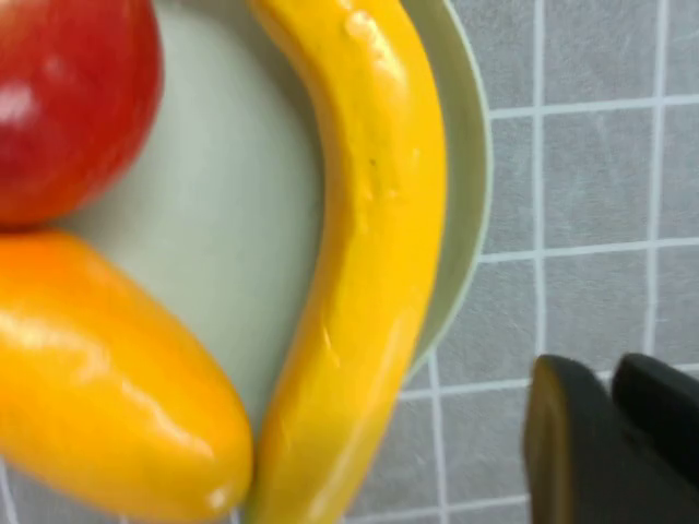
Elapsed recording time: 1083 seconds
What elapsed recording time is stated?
1083 seconds

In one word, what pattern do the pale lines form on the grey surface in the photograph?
Grid

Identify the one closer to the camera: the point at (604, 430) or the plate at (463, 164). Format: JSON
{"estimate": "point at (604, 430)"}

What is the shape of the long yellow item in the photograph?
Elongated and gently curved

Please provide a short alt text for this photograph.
Glossy red, orange and yellow fruit-like items rest together in a pale dish, viewed from above.

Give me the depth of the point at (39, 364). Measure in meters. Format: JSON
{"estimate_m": 0.152}

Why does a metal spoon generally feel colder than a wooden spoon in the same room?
Metal conducts heat away from the hand more quickly than wood does.

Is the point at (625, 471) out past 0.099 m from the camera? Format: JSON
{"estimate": false}

